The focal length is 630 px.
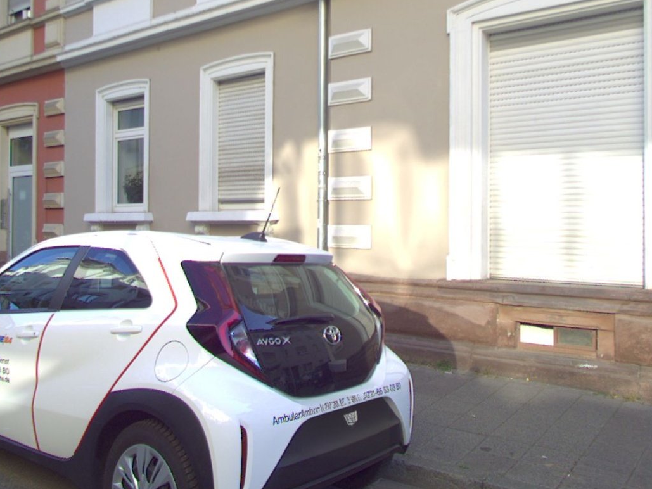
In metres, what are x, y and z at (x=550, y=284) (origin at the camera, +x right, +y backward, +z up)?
(2.08, -6.18, -0.35)

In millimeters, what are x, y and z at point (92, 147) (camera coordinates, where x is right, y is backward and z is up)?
(-3857, -10054, 1554)

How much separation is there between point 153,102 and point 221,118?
1.28m

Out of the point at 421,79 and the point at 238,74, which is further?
the point at 238,74

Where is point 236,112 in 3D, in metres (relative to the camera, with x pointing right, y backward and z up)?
(-1.24, -8.51, 1.76)

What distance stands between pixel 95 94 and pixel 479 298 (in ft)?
23.3

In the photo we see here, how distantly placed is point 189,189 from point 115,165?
6.63 ft

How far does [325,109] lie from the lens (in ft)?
24.0

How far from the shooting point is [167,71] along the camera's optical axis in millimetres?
9058

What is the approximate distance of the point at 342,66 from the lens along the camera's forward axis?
23.4 feet

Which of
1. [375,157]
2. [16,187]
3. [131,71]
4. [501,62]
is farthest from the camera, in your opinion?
[16,187]

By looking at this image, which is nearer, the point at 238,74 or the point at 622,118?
the point at 622,118

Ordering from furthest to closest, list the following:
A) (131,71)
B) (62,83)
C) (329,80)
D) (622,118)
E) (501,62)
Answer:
(62,83), (131,71), (329,80), (501,62), (622,118)

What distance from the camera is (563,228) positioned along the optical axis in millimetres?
6171

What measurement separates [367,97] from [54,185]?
6454mm

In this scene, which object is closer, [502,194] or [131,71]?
[502,194]

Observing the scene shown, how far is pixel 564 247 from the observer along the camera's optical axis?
243 inches

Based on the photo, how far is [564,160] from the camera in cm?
615

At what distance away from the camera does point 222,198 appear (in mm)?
8676

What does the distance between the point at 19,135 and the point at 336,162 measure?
7.59 meters

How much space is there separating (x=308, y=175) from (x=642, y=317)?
3807 mm

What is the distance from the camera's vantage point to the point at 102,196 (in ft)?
32.6

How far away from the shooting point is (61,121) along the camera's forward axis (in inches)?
415
